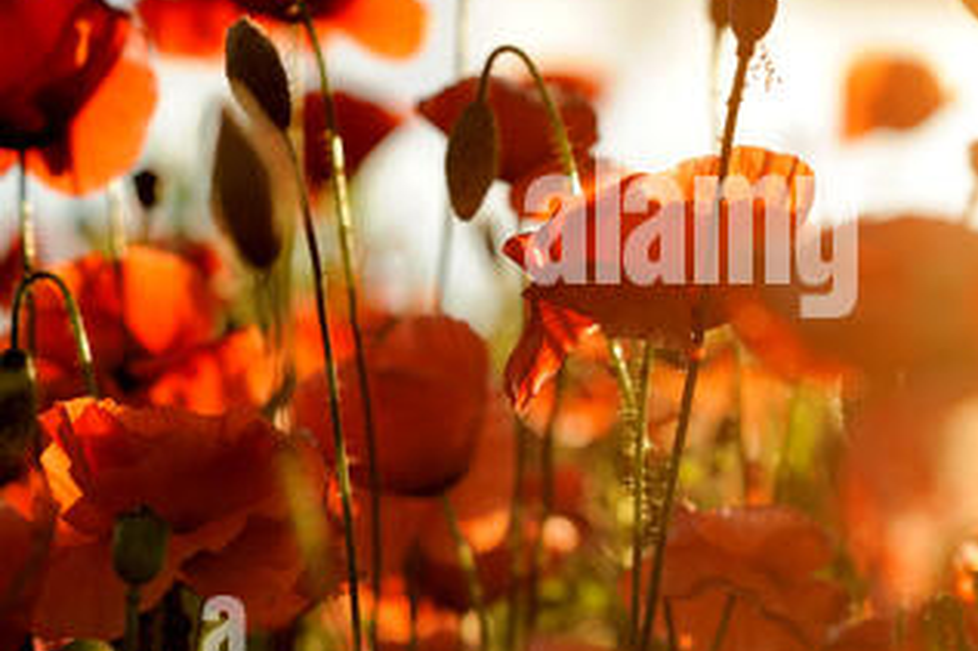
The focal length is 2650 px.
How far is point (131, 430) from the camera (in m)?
0.508
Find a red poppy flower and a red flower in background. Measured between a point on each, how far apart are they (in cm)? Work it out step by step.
Red poppy flower: at (945, 310), depth ≈ 40.6 cm
Red flower in background: at (618, 282), depth ≈ 46.6 cm
Offset in the image plane ≈ 5.2 cm
Depth offset = 46.6 − 40.6 = 6.0 cm
Distance = √(offset in the image plane² + depth offset²) = √(5.2² + 6.0²) = 7.9 cm
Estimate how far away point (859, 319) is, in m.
0.415
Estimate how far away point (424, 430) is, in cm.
60.6
